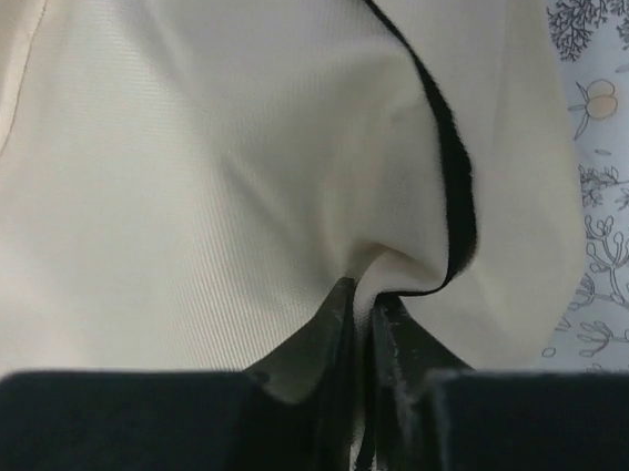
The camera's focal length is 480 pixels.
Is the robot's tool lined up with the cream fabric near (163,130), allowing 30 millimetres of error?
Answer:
No
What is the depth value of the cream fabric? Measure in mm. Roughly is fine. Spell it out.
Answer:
One hundred thirty-seven millimetres
